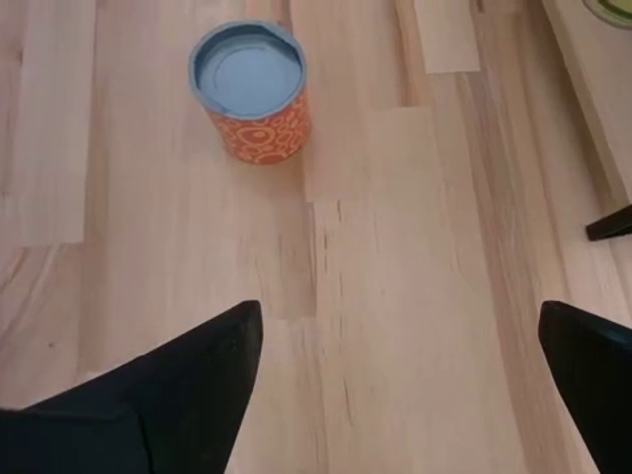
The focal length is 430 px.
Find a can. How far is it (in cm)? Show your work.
Location: (246, 59)
Edges: (197, 97), (305, 89)
Apparent size = √((305 - 197)² + (97 - 89)²) = 108 px
Real size ≈ 5.8 cm
Distance = focal length × real size / apparent size = 430 × 5.8 / 108 = 23.1 cm
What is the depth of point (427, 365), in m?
0.260
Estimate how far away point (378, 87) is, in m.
0.307
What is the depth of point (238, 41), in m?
0.250
